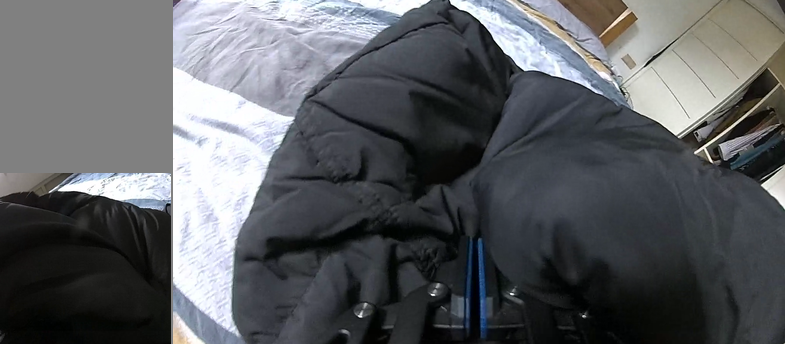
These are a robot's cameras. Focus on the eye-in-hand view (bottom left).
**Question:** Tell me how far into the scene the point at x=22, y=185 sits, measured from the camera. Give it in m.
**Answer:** 1.308

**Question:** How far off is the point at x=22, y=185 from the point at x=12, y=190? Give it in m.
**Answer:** 0.146

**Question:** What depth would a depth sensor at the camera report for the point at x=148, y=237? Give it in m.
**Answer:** 0.117

